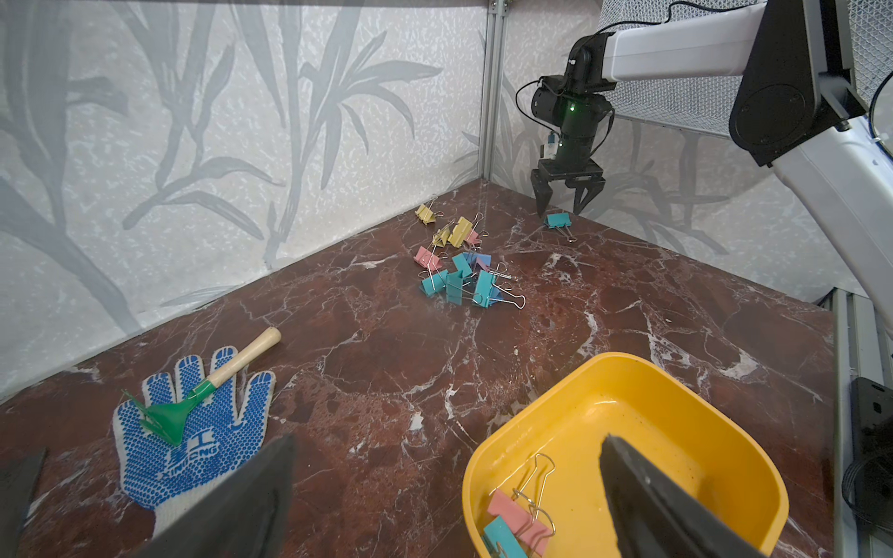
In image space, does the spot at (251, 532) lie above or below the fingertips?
below
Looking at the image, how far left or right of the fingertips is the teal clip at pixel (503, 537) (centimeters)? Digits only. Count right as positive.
4.7
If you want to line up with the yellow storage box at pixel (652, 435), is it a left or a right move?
right
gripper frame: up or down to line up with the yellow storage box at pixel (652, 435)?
down
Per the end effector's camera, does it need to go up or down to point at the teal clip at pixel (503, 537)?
down
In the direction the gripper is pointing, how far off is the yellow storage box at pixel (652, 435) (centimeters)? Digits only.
16.4
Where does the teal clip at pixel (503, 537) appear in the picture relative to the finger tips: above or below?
below
